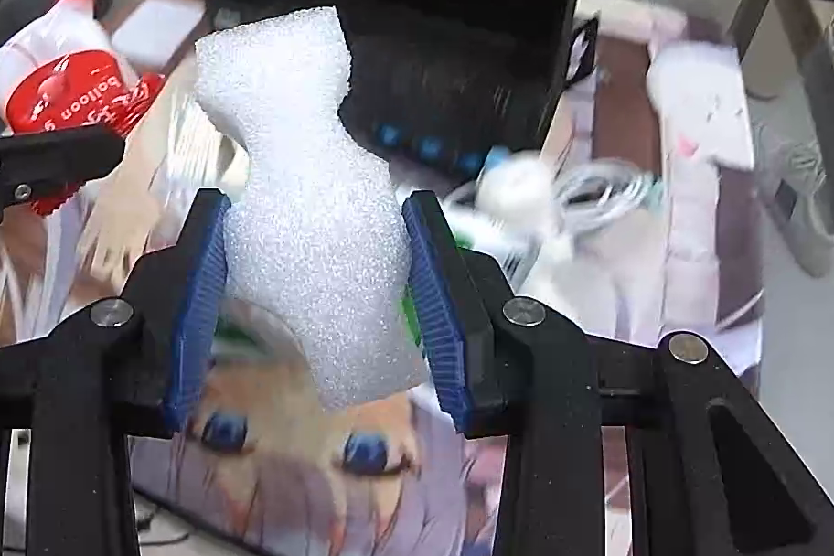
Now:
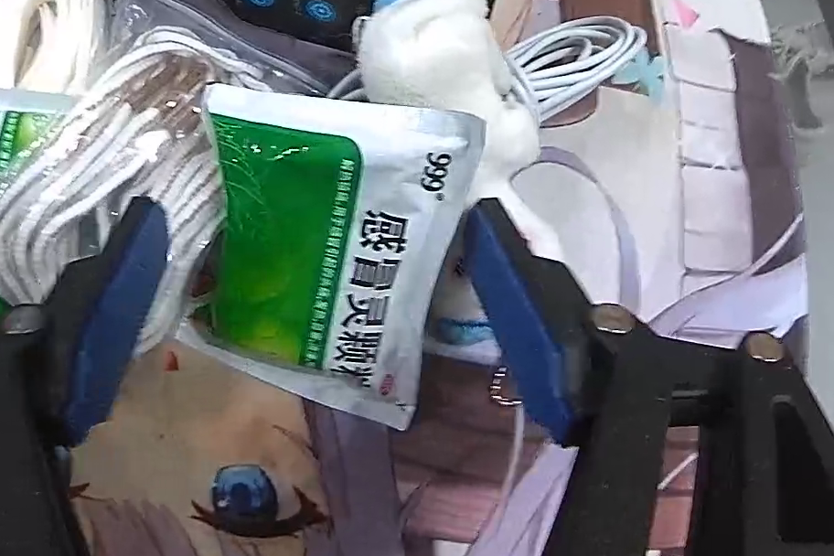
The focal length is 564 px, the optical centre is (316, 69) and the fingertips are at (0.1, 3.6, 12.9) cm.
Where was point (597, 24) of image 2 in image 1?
[617, 164]
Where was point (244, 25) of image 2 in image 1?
[376, 152]
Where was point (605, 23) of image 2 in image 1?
[623, 164]
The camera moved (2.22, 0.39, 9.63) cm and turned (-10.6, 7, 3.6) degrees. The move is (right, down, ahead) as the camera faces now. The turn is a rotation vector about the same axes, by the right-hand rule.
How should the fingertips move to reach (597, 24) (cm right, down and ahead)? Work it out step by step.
In image 1: (617, 164)
Lens distortion: too large to triangulate
Estimated depth ≈ 18.1 cm
Right of the camera ≈ 10.0 cm
Down from the camera ≈ -1.6 cm
From the fingertips = (right, down, depth) − fingertips = (10.0, -1.6, 18.1) − (0.1, 3.6, 12.9) = (9.9, -5.2, 5.2) cm
Would the fingertips close on that exact spot? no
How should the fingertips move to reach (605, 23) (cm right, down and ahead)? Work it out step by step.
In image 1: (623, 164)
Lens distortion: too large to triangulate
Estimated depth ≈ 18.1 cm
Right of the camera ≈ 10.3 cm
Down from the camera ≈ -1.6 cm
From the fingertips = (right, down, depth) − fingertips = (10.3, -1.6, 18.1) − (0.1, 3.6, 12.9) = (10.2, -5.2, 5.2) cm
Would the fingertips close on that exact spot? no
